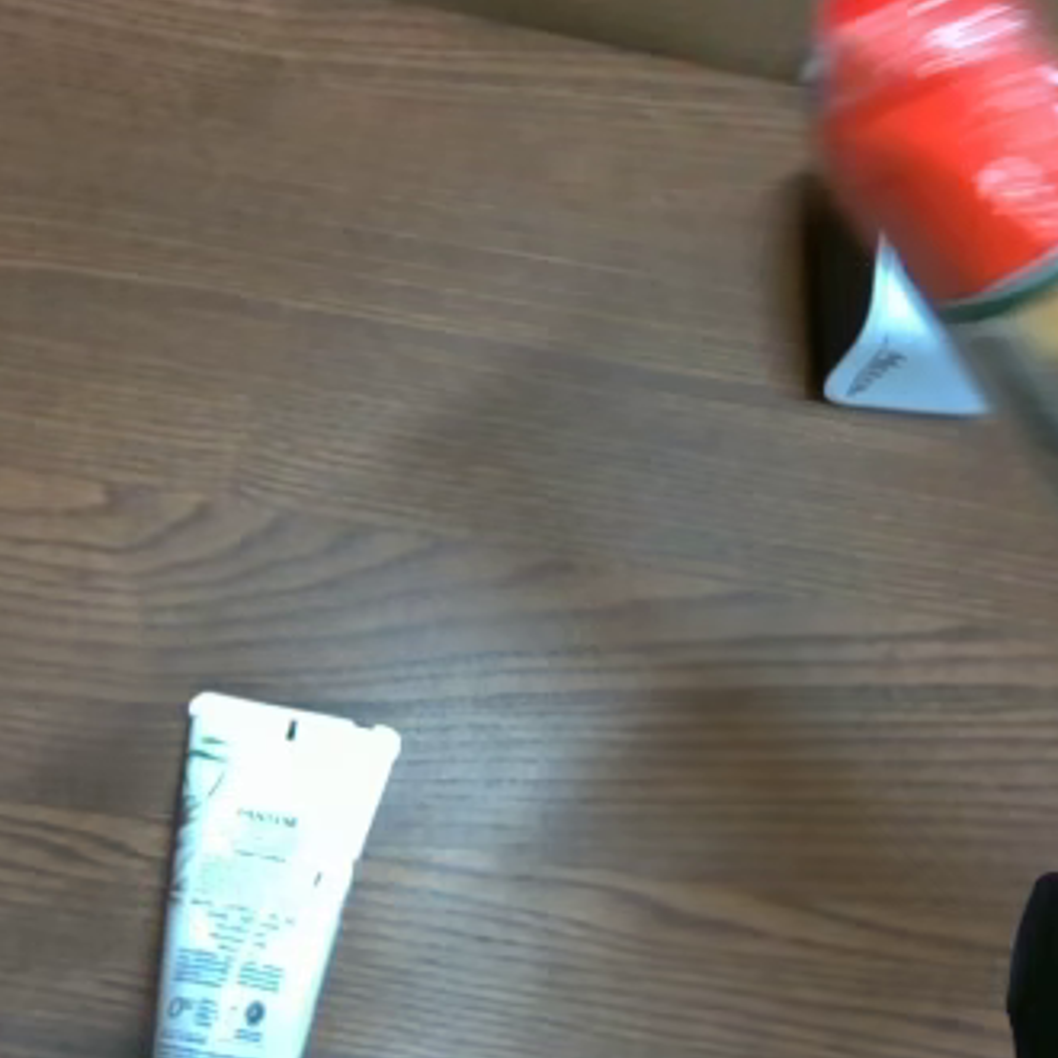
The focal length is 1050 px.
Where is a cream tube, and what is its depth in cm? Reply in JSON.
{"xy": [286, 774], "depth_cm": 36.9}
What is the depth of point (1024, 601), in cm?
45.1
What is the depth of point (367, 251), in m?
0.45
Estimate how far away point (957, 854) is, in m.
0.42
